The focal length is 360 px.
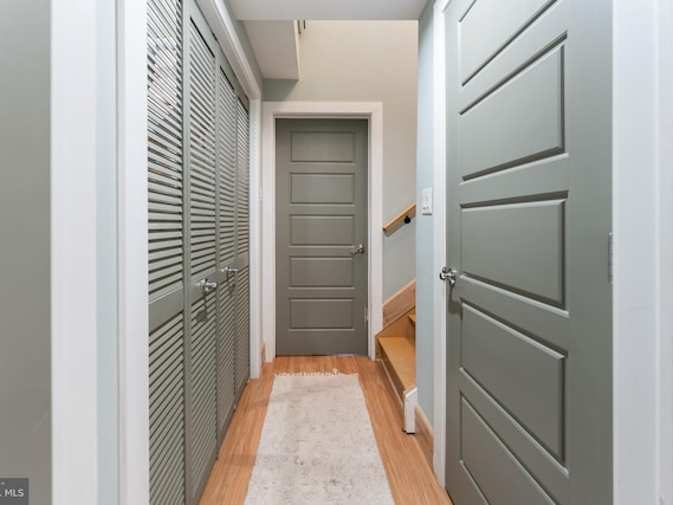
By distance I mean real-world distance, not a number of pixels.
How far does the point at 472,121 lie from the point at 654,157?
79 cm

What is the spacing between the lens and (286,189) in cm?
312

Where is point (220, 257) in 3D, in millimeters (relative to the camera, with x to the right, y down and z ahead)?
(-568, 23, 1757)

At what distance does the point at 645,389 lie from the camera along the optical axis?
59cm

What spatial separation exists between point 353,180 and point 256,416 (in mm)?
1998

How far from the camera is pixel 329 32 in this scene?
9.87ft

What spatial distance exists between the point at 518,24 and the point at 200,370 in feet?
5.07

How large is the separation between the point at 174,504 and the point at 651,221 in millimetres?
1414

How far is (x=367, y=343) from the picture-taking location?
10.5 feet

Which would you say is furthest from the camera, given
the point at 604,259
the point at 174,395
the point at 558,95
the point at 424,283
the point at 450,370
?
the point at 424,283

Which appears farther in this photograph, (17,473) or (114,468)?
(114,468)

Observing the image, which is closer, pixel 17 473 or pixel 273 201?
pixel 17 473

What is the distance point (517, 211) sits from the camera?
101 cm

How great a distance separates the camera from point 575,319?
0.79 metres

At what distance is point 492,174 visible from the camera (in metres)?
1.14

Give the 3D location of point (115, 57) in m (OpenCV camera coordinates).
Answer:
(-0.47, -0.41, 0.75)

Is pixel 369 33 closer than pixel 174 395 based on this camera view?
No

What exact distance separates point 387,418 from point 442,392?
2.36 feet

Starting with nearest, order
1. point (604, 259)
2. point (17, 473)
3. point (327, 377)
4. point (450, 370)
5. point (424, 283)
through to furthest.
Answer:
point (17, 473) → point (604, 259) → point (450, 370) → point (424, 283) → point (327, 377)

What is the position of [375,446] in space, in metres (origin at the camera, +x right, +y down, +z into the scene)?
(0.20, 0.99, 1.85)

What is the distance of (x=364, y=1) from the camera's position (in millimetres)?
1795

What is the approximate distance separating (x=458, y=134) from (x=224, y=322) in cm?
140

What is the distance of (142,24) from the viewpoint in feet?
2.79
